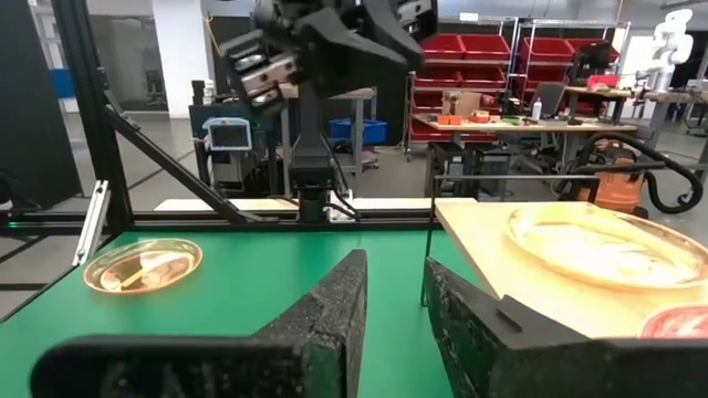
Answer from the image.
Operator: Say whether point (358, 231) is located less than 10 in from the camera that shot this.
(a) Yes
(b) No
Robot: b
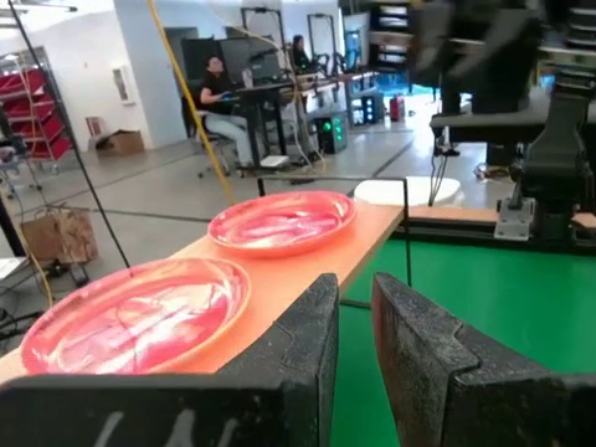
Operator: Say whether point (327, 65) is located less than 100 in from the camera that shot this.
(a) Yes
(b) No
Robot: b
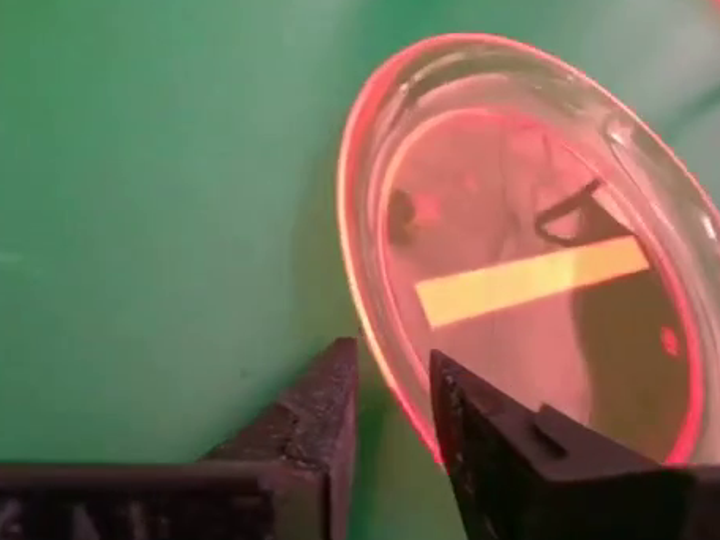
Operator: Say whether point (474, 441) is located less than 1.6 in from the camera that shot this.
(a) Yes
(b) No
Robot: b
